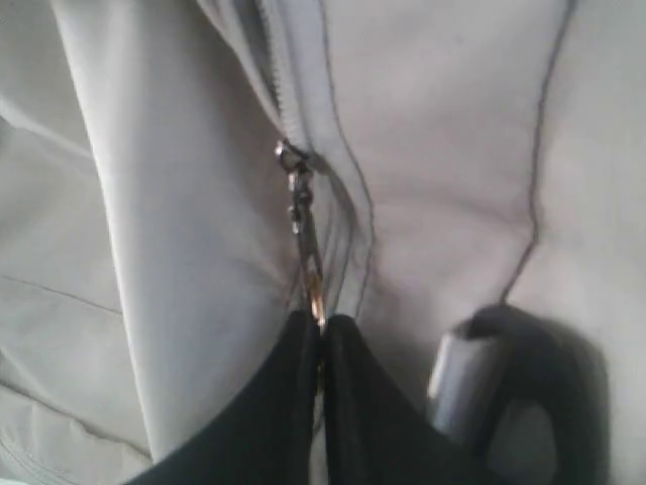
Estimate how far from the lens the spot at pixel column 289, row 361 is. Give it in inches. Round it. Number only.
4
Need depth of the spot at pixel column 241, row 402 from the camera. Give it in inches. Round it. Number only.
3
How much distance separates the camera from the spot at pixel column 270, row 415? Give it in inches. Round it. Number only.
3
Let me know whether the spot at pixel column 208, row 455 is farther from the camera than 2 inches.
yes
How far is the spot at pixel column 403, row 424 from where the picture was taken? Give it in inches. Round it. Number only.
3
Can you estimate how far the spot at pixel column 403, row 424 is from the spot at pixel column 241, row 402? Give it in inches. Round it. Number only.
1
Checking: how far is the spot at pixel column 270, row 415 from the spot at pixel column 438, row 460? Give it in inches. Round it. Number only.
1
